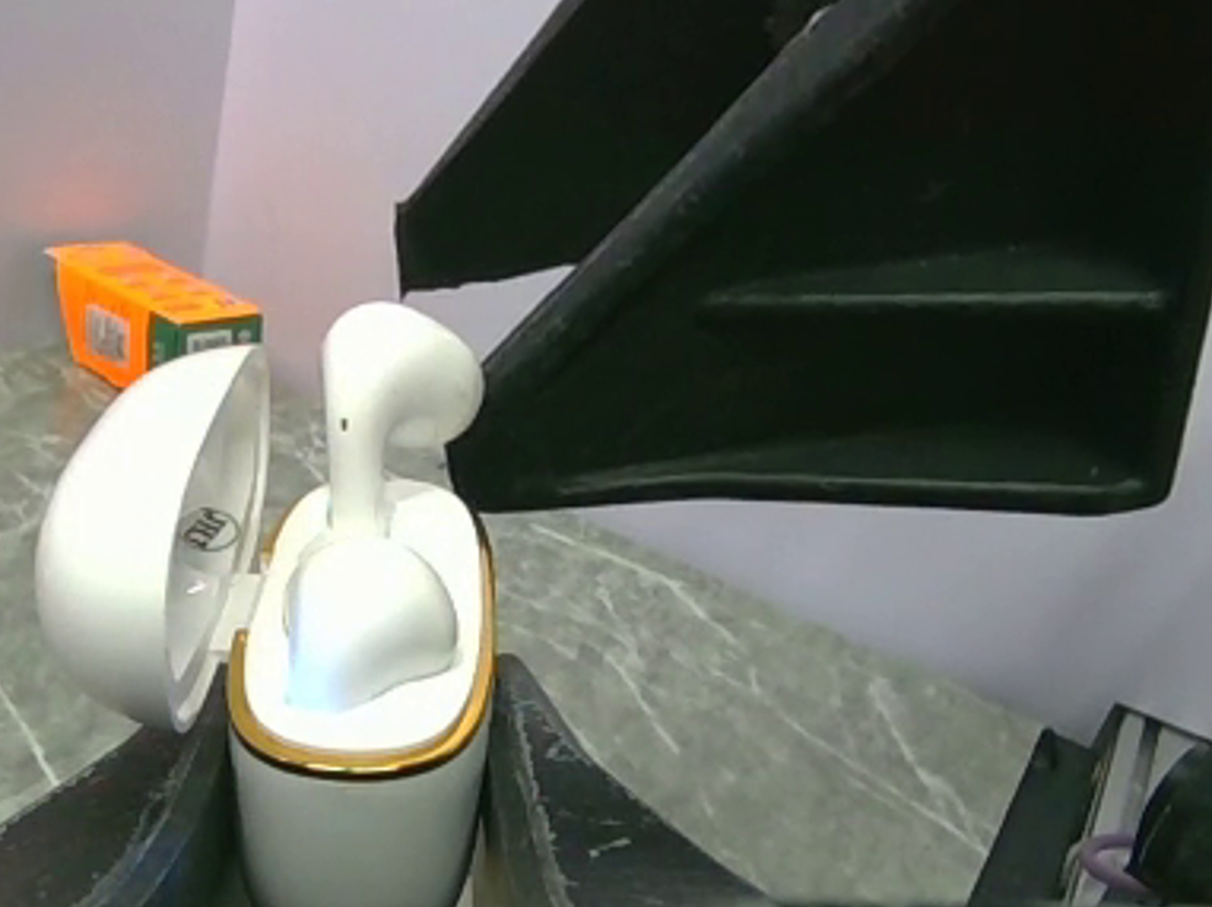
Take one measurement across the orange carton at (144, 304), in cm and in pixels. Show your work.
Real size: about 11.4 cm
Edges: (63, 322), (218, 288)
Apparent size = sqrt((218 - 63)^2 + (322 - 288)^2) = 159 px
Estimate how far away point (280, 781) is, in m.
0.112
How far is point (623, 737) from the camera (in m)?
0.590
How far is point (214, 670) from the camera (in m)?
0.123
